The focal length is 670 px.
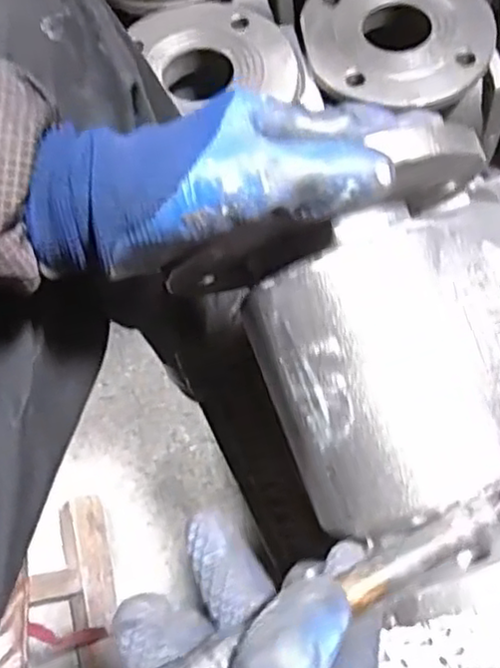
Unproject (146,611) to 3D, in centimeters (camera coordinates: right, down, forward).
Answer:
(-3.3, 9.1, 22.4)

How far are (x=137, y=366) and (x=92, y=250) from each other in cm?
46.0

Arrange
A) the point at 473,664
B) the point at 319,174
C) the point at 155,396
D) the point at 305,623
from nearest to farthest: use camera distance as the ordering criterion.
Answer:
the point at 305,623
the point at 319,174
the point at 473,664
the point at 155,396

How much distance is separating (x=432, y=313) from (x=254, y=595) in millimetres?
147

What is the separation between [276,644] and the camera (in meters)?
0.21

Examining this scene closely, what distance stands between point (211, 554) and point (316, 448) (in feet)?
0.29

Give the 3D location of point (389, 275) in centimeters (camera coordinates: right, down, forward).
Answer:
(6.5, -2.7, 30.7)

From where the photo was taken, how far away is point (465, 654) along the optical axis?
1.348ft

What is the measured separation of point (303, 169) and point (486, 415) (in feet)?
0.47

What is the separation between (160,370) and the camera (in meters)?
0.73

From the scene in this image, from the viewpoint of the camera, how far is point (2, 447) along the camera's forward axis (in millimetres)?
360

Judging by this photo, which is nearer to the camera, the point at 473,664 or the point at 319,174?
the point at 319,174

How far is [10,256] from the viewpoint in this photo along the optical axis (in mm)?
261

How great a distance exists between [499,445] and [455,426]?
0.076 ft

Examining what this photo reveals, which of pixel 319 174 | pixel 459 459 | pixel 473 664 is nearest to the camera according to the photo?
pixel 319 174

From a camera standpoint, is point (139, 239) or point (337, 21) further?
point (337, 21)

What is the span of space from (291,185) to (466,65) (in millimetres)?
421

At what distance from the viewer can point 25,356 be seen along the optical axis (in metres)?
0.36

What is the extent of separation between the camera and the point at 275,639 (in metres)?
0.21

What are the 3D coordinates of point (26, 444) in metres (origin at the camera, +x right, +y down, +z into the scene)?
(-0.119, 0.059, 0.373)

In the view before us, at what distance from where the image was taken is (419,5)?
619mm

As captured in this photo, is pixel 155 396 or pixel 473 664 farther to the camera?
pixel 155 396

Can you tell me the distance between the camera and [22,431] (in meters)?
0.37
